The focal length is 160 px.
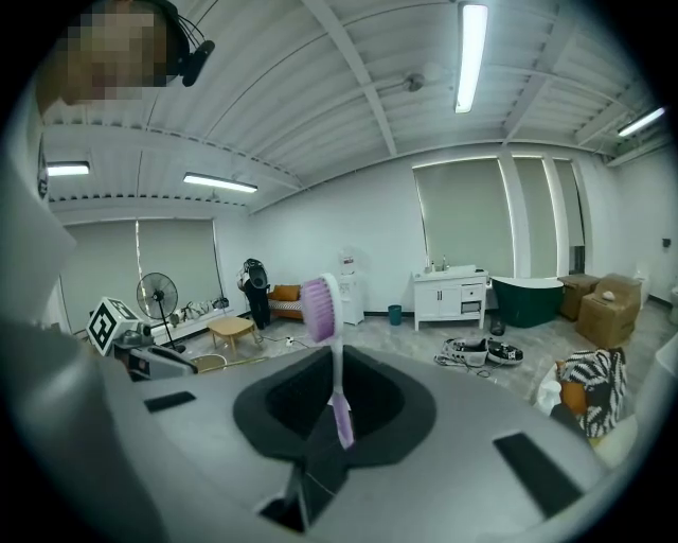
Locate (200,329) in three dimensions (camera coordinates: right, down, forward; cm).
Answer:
(-287.9, 123.9, 260.3)

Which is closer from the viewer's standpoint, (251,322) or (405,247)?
(251,322)

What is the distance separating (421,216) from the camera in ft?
7.51

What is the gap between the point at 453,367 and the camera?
1203mm

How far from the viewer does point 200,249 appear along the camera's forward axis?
114.86 inches

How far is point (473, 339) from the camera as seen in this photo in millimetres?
1372

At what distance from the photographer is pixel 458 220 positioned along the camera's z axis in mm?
2072

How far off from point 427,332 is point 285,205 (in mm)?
3642

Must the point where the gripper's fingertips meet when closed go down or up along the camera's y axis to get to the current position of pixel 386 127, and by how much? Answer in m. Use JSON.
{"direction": "up", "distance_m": 1.761}

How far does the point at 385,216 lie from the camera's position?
8.271 ft

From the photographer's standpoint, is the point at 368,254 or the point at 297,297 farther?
the point at 297,297

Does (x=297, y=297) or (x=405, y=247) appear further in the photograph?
(x=297, y=297)

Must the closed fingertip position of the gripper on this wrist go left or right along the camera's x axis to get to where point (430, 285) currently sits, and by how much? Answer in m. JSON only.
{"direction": "right", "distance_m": 1.208}

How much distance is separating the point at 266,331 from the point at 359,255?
216.8cm

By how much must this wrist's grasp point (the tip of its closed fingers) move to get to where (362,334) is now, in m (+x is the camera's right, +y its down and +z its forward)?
(0.361, 0.905, 2.147)

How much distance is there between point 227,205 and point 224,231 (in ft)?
2.24

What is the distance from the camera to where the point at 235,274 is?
358.1cm

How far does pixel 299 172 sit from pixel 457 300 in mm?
3265

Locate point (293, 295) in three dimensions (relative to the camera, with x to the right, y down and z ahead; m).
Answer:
(-0.933, 0.530, 3.225)

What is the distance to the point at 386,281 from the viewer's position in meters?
2.64

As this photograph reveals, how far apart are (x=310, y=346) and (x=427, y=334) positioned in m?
1.59

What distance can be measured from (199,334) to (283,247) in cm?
263.9

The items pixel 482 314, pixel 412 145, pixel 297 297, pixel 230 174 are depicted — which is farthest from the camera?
pixel 297 297

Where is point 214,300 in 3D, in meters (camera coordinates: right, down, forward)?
(-2.894, 0.717, 3.140)

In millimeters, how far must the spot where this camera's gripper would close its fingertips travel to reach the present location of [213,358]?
1795

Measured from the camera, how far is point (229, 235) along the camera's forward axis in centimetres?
344.9

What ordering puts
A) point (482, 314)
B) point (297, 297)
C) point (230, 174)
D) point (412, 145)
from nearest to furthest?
1. point (482, 314)
2. point (412, 145)
3. point (230, 174)
4. point (297, 297)
